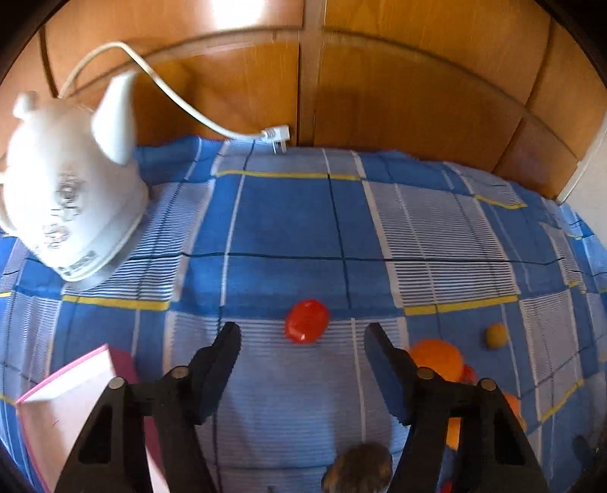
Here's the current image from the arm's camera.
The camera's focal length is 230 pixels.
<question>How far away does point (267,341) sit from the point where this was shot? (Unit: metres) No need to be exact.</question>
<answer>The camera is 0.15 metres from point (267,341).</answer>
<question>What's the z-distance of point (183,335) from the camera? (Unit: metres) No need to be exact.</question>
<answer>Maybe 0.14 metres.</answer>
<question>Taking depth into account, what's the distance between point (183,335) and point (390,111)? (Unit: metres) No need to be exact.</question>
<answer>Roughly 0.34 metres.</answer>
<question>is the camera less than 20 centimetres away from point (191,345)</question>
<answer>Yes</answer>
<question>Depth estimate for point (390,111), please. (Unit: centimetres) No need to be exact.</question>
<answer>Approximately 25 centimetres.</answer>
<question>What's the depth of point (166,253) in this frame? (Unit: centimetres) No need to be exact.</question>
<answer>Roughly 18 centimetres.</answer>
